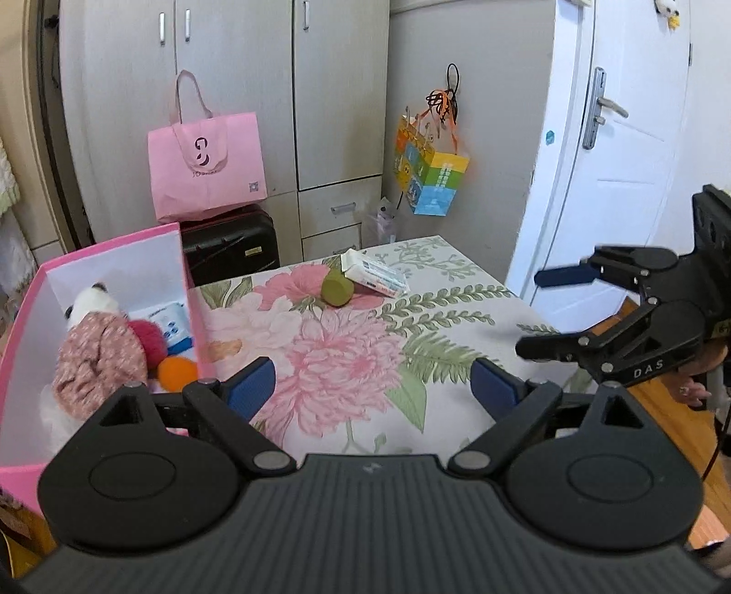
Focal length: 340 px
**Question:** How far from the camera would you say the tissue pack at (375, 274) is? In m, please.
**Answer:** Approximately 0.413 m.

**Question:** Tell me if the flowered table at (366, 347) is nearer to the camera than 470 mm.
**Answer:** Yes.

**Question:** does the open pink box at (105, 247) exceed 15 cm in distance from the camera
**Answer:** Yes.

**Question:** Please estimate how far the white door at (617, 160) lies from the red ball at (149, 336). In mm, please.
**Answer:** Approximately 1141 mm.

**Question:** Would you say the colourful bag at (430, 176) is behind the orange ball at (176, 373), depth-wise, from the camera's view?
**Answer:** Yes.

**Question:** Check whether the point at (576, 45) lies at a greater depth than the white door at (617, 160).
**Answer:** No.

